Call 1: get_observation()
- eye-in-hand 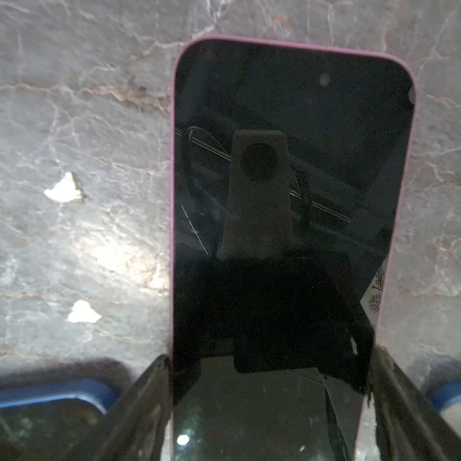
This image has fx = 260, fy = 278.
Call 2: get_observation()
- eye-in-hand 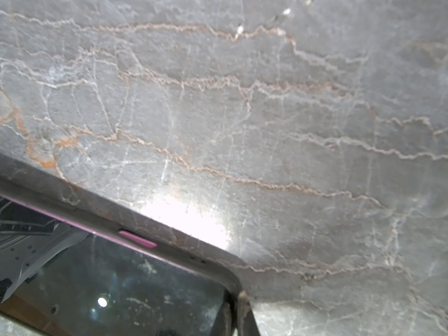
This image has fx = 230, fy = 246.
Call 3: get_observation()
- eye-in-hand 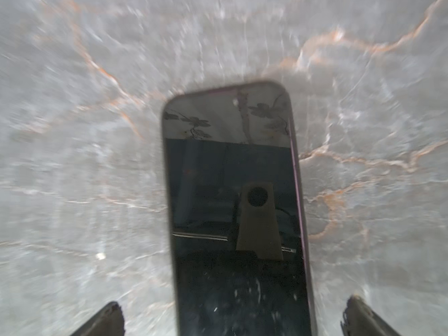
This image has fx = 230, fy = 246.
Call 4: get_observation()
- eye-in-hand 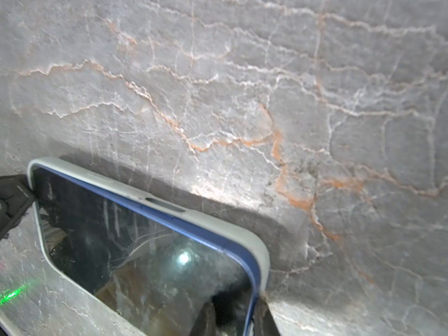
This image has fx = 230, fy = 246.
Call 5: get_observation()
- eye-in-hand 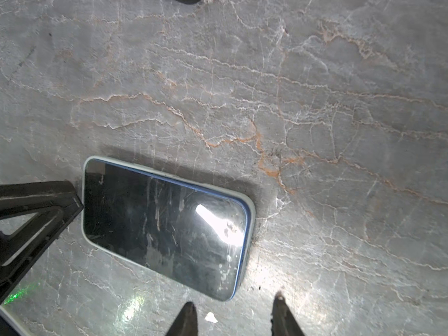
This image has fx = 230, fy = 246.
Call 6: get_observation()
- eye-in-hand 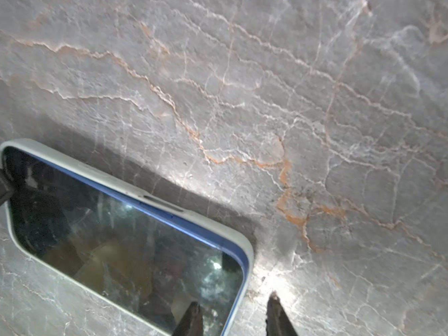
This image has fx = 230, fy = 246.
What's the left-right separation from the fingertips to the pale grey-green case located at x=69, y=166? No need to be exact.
left by 8 cm
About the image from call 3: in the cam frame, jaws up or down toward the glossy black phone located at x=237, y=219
up
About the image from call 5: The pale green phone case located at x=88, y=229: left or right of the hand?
left
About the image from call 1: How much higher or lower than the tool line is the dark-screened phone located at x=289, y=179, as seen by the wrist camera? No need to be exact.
up by 6 cm
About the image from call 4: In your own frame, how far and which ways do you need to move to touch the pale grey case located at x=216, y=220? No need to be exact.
left by 1 cm; up by 3 cm; forward by 2 cm
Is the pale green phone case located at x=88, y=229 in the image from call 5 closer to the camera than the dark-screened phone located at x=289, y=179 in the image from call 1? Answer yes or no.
no
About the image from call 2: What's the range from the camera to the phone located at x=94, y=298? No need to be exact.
12 cm
